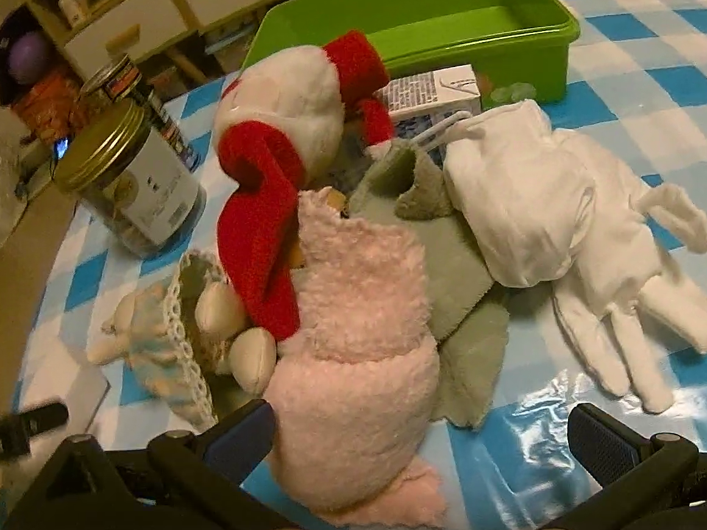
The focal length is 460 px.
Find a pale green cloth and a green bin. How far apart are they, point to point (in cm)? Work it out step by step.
Pale green cloth: at (401, 189), depth ≈ 19.3 cm
Green bin: at (478, 10), depth ≈ 39.5 cm
Gap in the image plane ≈ 25.8 cm
Depth gap = 39.5 - 19.3 = 20.2 cm
Total distance = sqrt(gap in the image plane^2 + depth gap^2) = sqrt(25.8^2 + 20.2^2) = 32.8 cm
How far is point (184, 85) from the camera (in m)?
1.099
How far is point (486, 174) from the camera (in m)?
0.184
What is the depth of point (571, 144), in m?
0.213
